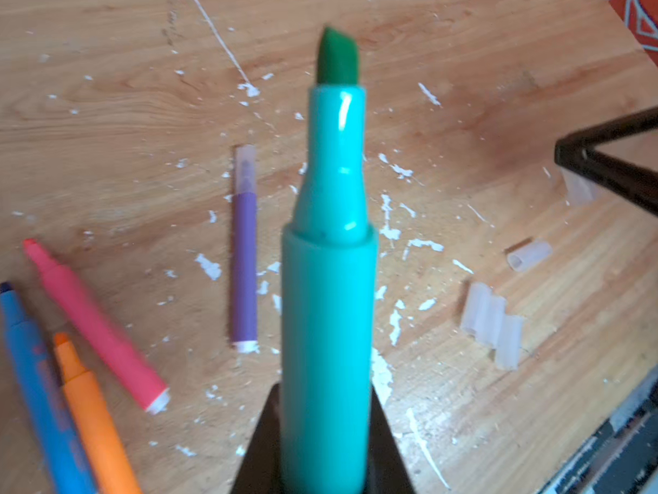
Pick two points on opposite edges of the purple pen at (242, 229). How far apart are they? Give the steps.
Actual span ≈ 13.5 cm
Edges: (242, 146), (244, 352)
Span in the image = √((244 - 242)² + (352 - 146)²) = 206 px
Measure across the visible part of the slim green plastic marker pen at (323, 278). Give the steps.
Actual span ≈ 1.3 cm
Edges: (282, 278), (374, 279)
Span in the image = √((374 - 282)² + (279 - 278)²) = 92 px
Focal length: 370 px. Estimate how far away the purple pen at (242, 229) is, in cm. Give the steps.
Distance = focal length · actual span / span in the image = 370 · 13.5 / 206 = 24.2 cm
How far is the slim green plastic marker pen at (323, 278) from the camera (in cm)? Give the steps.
Distance = focal length · actual span / span in the image = 370 · 1.3 / 92 = 5.2 cm
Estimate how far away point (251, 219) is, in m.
0.256
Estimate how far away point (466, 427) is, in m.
0.258
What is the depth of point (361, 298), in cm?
5.2
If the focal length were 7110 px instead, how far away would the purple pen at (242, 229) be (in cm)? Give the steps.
Distance = focal length · actual span / span in the image = 7110 · 13.5 / 206 = 465.9 cm
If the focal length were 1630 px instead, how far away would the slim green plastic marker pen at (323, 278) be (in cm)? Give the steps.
Distance = focal length · actual span / span in the image = 1630 · 1.3 / 92 = 23.0 cm
